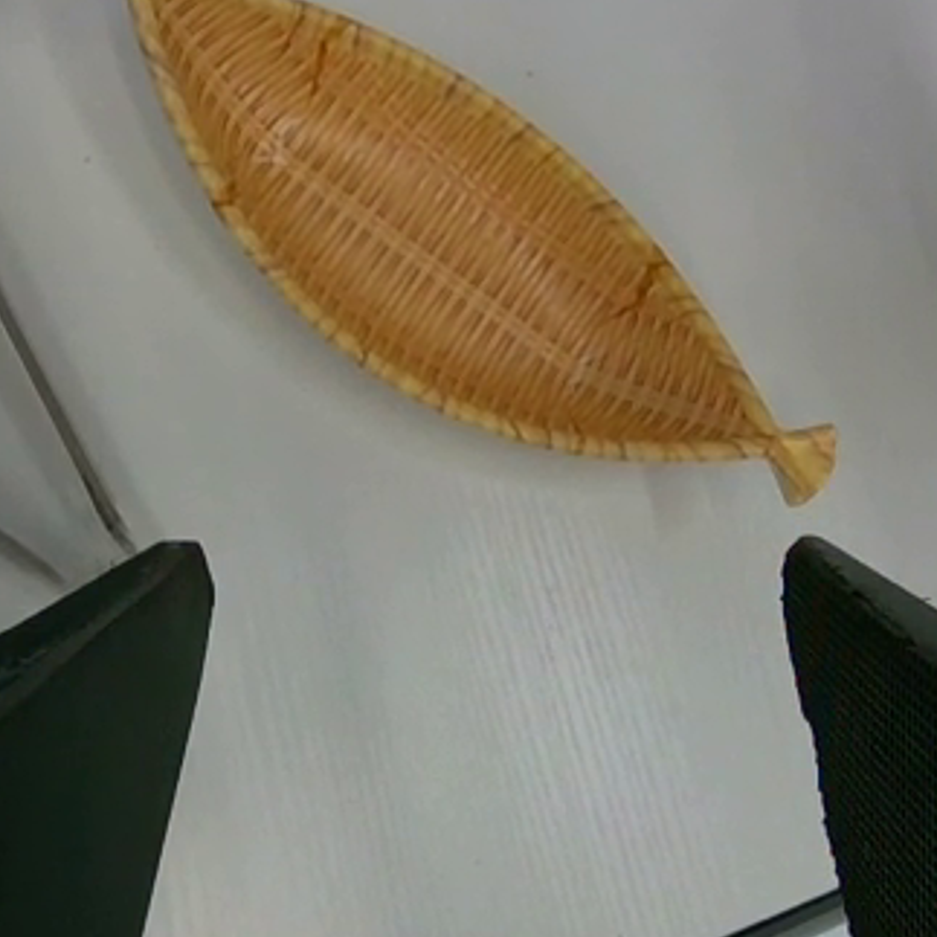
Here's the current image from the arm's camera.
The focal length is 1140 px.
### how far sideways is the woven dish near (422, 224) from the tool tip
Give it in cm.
left by 2.3

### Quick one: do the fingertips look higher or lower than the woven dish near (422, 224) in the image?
lower

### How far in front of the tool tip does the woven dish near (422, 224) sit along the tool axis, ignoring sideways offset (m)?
0.225

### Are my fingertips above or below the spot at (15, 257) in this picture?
below

